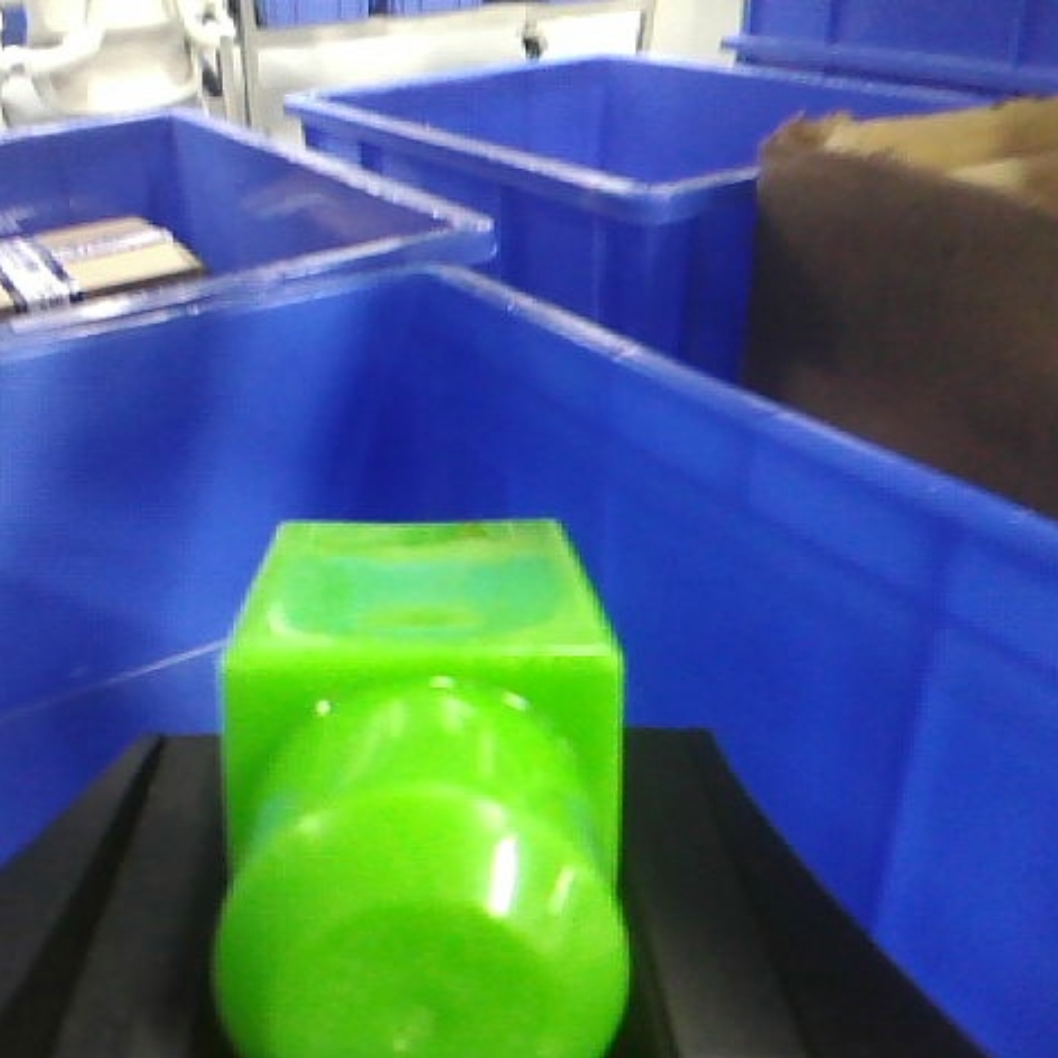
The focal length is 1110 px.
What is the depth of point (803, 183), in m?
0.531
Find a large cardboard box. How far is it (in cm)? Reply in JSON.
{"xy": [951, 275], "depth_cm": 45.2}
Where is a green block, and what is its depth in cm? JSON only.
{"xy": [421, 922], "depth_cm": 7.5}
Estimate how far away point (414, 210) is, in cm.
53.9
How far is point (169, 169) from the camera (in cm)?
84.8
